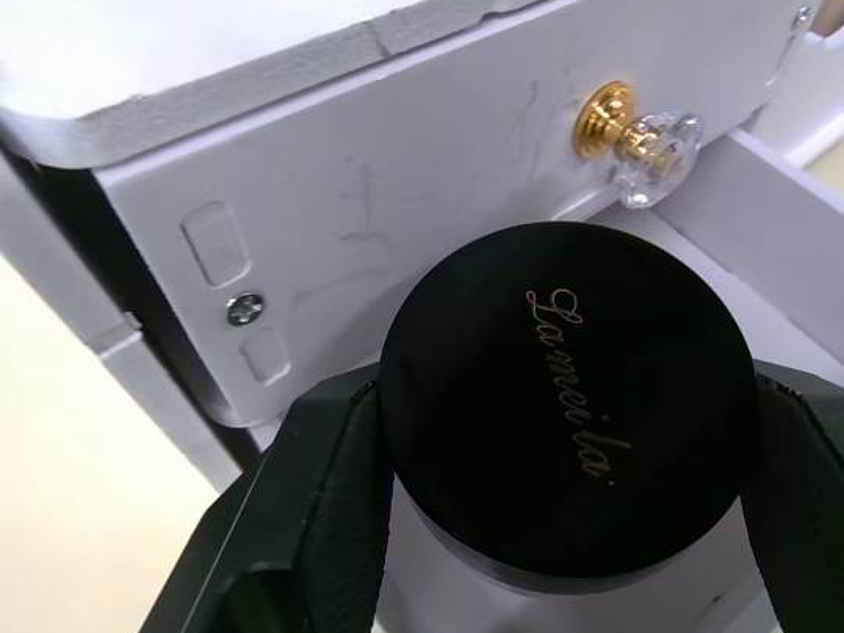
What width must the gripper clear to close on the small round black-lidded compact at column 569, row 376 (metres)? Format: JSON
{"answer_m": 0.051}
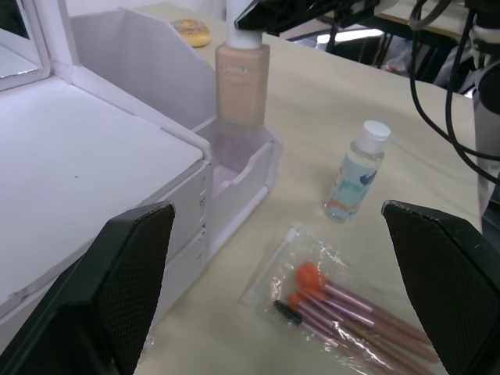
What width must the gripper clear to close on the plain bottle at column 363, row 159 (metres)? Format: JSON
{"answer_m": 0.029}
